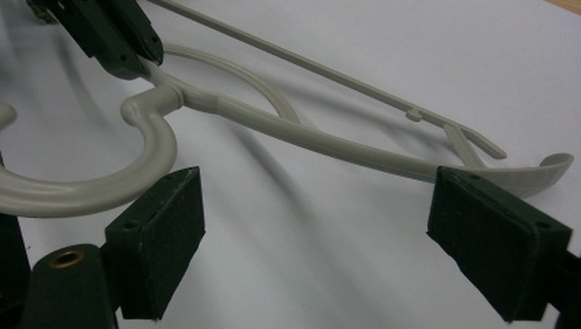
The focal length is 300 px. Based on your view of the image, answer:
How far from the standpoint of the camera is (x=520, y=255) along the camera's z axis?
6.6cm

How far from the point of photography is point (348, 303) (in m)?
0.147

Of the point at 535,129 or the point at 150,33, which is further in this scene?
the point at 535,129

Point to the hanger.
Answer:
(288, 130)

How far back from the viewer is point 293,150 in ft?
0.664

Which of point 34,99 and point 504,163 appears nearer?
point 504,163

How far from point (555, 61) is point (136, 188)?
0.341 metres

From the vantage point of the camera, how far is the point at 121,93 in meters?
0.233

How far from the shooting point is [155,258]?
0.067 m

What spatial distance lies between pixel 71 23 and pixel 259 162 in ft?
0.388

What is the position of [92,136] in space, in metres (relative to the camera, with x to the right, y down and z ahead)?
(-0.139, -0.020, 0.208)

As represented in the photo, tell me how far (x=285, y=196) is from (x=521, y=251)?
12.8 cm

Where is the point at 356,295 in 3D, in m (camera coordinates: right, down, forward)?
(0.034, 0.066, 0.150)

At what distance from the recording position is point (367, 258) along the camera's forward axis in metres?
0.160

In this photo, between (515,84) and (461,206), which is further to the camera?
(515,84)

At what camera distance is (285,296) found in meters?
0.149

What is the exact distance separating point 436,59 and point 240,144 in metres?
0.188

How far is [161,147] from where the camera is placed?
106 mm
